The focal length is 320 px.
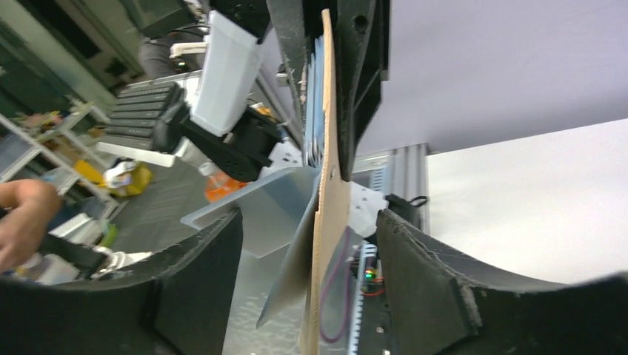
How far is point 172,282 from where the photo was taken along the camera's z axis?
2.92 inches

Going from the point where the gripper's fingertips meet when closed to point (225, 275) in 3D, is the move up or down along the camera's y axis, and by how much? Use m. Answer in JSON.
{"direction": "down", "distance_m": 0.019}

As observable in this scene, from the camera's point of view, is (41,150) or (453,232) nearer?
(453,232)

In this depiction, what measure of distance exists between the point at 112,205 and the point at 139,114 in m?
3.120

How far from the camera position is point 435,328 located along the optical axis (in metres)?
0.079

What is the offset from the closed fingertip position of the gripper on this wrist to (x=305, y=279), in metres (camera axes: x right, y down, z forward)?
(-0.001, 0.026, -0.014)

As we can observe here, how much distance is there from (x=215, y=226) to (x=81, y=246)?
3.177 feet

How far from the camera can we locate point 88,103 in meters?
4.195

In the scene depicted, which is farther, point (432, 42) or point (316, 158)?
point (432, 42)

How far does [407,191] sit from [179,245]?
64.5 cm

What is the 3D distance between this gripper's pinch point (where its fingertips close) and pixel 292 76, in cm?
7.7

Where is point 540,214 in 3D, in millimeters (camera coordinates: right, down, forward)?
(384, 60, 533)

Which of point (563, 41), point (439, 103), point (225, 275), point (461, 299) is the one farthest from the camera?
point (439, 103)

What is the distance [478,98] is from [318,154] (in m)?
0.619

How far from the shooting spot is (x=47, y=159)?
9.930 feet

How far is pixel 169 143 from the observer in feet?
1.813

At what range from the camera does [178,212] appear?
265.5 cm

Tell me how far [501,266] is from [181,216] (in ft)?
8.232

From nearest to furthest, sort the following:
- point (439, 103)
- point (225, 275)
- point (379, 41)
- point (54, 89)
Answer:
point (225, 275) → point (379, 41) → point (439, 103) → point (54, 89)

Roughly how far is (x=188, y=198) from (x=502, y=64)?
8.560 feet

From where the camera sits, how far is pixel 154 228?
2663mm

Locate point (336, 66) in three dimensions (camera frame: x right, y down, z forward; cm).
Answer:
(1.3, -5.9, 16.8)

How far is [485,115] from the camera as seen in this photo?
0.684m

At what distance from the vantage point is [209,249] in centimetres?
9.9

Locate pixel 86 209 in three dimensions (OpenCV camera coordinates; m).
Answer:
(-2.219, 0.305, 3.115)

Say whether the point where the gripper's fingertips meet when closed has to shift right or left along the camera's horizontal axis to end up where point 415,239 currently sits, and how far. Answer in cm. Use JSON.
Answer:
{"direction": "right", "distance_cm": 3.5}

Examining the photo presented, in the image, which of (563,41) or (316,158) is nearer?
(316,158)
